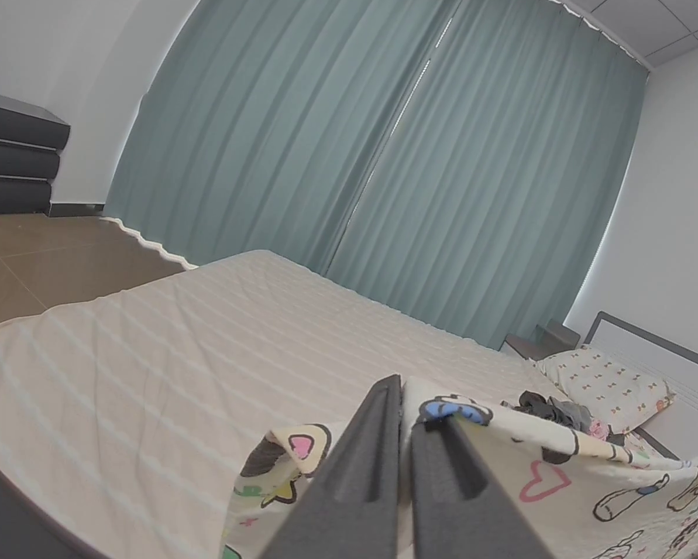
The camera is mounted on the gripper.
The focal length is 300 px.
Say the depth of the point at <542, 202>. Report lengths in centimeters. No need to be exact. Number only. 165
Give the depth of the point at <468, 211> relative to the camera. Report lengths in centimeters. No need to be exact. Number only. 170
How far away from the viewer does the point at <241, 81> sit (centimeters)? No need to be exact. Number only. 162
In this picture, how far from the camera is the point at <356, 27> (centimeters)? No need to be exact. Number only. 148
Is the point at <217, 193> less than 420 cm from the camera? Yes
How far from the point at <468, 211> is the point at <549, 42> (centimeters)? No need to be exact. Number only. 140
